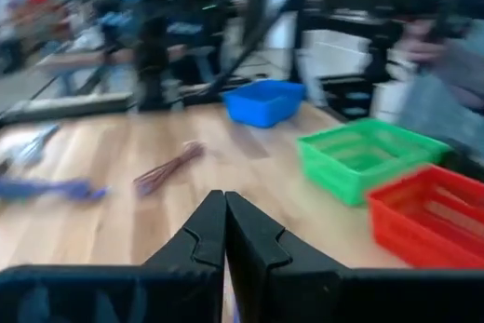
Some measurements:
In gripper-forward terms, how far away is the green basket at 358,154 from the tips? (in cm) Around 35.3 centimetres to go.
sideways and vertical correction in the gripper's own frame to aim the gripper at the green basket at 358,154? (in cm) The gripper should go 24.3 centimetres to the right and 10.2 centimetres down.
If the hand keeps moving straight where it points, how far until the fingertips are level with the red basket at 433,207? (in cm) The red basket at 433,207: 20.6 centimetres.
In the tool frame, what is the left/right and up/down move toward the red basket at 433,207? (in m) The sideways and vertical offset from the gripper's axis to the red basket at 433,207 is 0.258 metres to the right and 0.114 metres down.
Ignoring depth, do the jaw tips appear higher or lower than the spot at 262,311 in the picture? In the picture, the jaw tips appear higher than the spot at 262,311.
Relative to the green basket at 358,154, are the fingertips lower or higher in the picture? In the picture, the fingertips appear lower than the green basket at 358,154.
